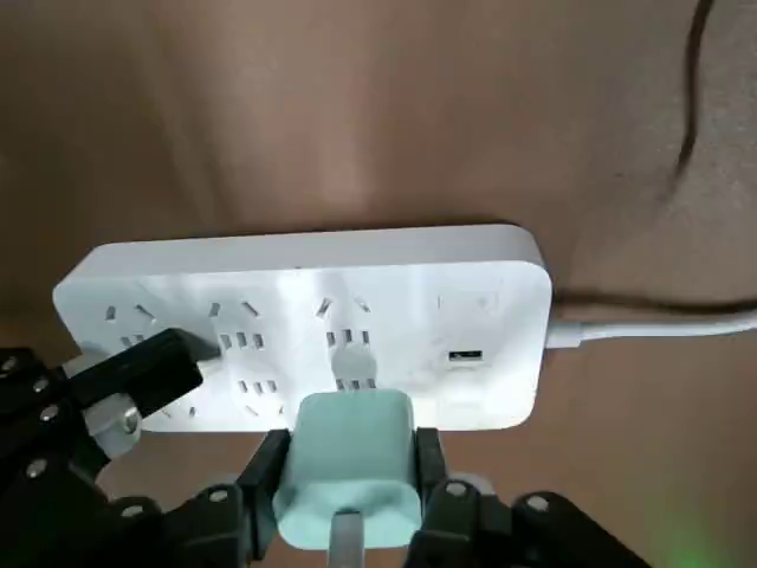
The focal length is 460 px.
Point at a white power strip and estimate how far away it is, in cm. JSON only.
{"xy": [434, 314], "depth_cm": 16.3}
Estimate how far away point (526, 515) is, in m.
0.097
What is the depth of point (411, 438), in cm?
14.0
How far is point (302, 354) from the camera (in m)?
0.177
